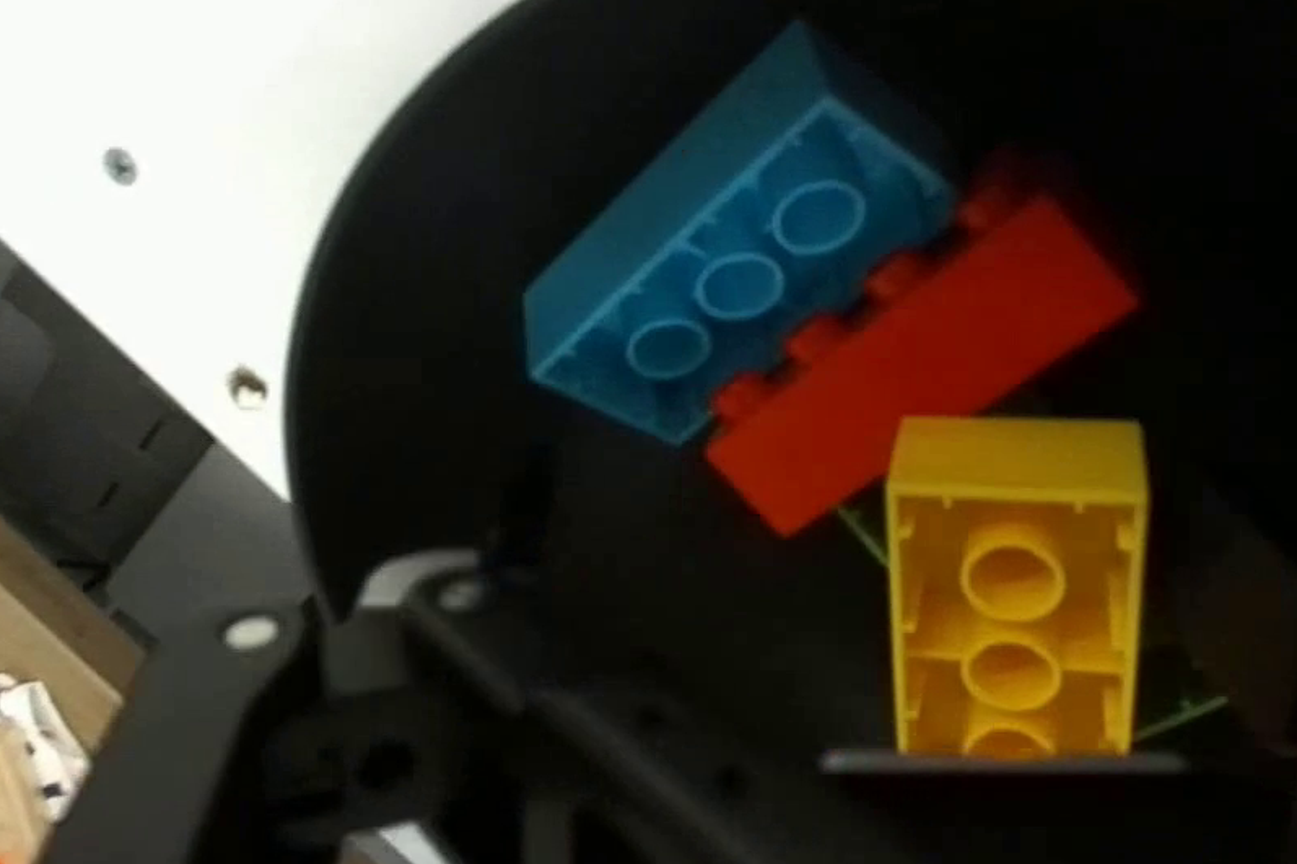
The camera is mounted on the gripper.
Input: Tell me if the red block at [965, 322] is up or down from the blue block at [793, 189] in this photo.
Output: down
Input: In this gripper camera view, is the blue block at [793, 189] too wide to fit between fingers that open to 0.07 metres? Write 1 for yes and 0 for no.
Output: 0
Input: Without touching the camera, which way should the red block at [965, 322] be moved sideways so that it's centred horizontally in the frame?
Output: left
